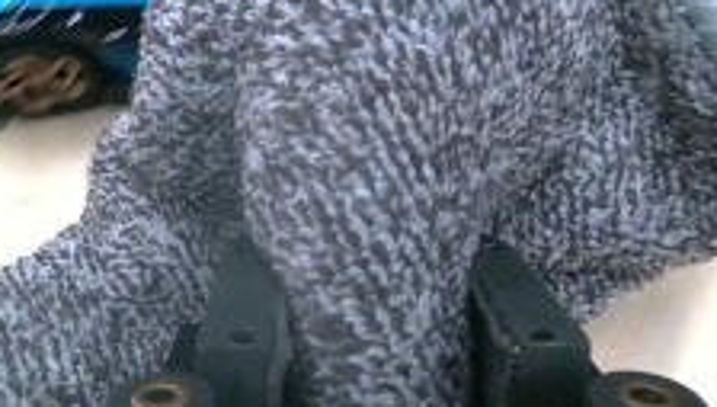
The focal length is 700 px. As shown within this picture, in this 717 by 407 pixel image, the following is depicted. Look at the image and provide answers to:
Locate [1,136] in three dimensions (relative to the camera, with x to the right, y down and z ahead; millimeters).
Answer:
(-69, -13, 129)

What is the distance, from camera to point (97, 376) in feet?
0.29

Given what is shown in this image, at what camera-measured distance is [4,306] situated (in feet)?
0.29

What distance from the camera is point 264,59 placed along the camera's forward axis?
2.95 inches

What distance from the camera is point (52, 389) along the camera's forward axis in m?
0.09

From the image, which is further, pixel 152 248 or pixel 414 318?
pixel 152 248

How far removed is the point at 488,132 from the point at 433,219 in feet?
0.04

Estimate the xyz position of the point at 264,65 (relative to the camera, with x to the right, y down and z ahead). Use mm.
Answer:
(-10, -15, 75)

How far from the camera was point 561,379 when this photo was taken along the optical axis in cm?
6.7

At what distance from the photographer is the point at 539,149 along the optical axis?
3.57 inches

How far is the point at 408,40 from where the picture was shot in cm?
7.7

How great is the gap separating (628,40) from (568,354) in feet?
0.16

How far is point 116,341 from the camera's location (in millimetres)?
89

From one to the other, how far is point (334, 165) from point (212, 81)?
0.02 metres

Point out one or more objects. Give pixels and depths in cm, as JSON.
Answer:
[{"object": "grey knitted cloth", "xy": [449, 100], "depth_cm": 7.8}]

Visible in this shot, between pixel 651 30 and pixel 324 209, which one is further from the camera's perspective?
pixel 651 30
